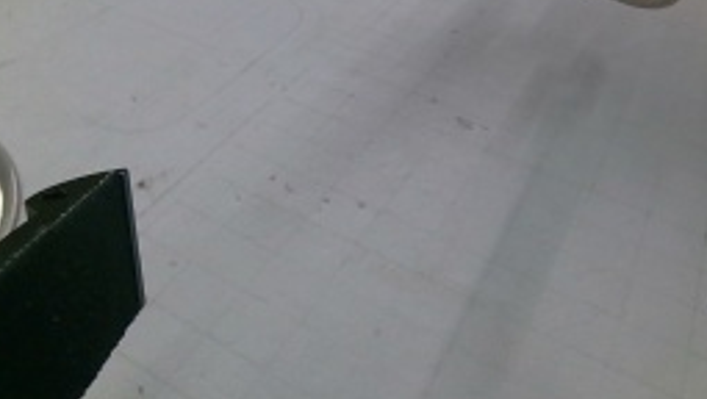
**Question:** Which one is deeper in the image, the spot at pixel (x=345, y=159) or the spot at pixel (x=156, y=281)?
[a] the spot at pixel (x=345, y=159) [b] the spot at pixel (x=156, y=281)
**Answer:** [a]

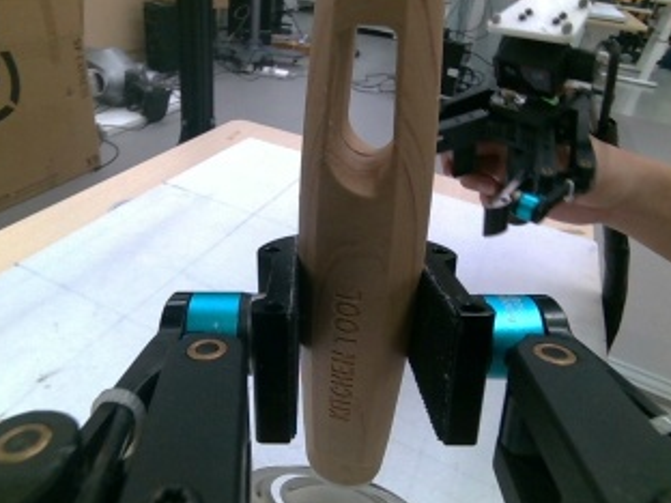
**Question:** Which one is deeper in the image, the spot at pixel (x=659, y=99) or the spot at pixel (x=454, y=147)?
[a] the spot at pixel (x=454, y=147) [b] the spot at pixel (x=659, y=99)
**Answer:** [b]

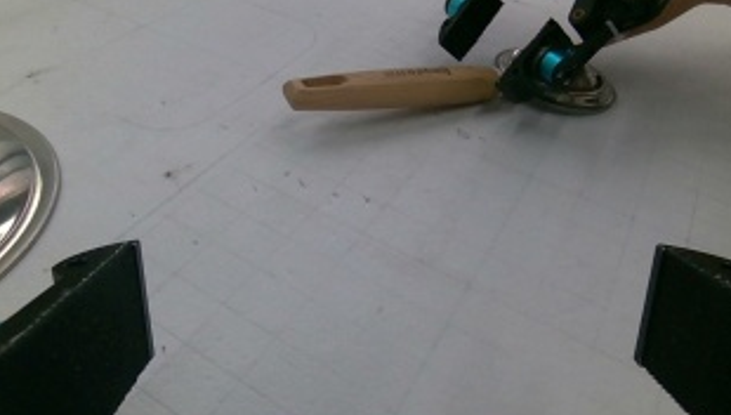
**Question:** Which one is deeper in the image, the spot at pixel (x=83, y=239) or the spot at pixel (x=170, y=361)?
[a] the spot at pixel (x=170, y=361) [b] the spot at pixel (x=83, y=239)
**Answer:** [b]

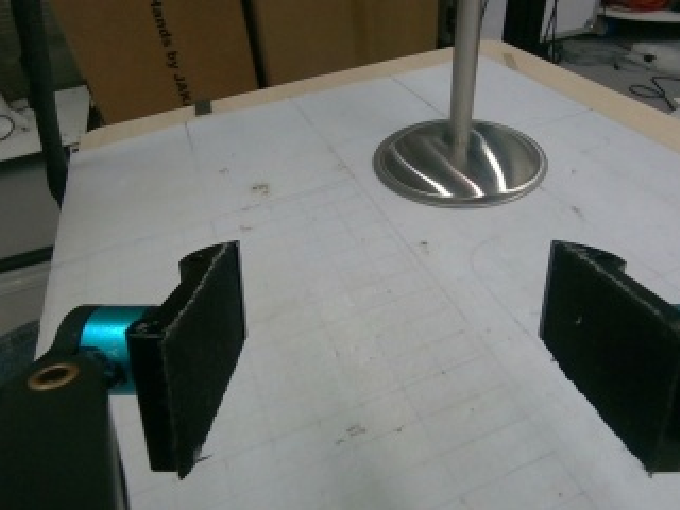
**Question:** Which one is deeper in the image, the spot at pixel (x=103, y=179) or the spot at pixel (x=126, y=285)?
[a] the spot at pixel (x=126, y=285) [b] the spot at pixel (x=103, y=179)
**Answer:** [b]

